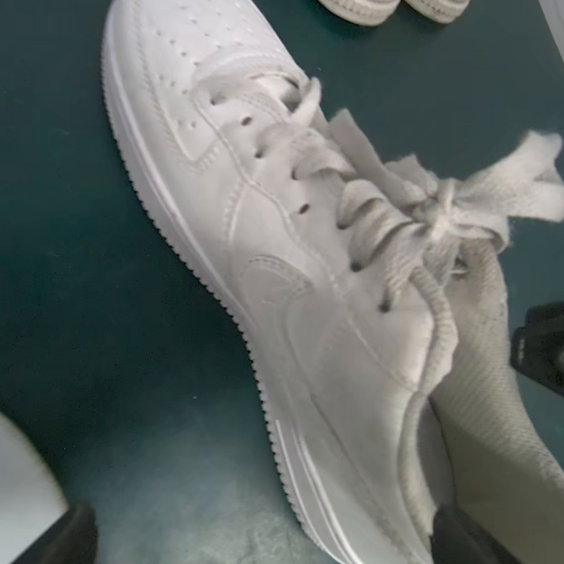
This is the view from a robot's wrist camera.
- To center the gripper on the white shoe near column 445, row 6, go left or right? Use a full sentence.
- The side of the gripper that the white shoe near column 445, row 6 is on is the right.
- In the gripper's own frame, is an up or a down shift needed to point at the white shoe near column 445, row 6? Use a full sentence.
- In the gripper's own frame, the vertical direction toward the white shoe near column 445, row 6 is up.
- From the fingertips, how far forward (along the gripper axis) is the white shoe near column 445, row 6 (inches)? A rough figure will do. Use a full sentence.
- In the pointing direction, the distance still to close between the jaws and the white shoe near column 445, row 6 is 11 inches.
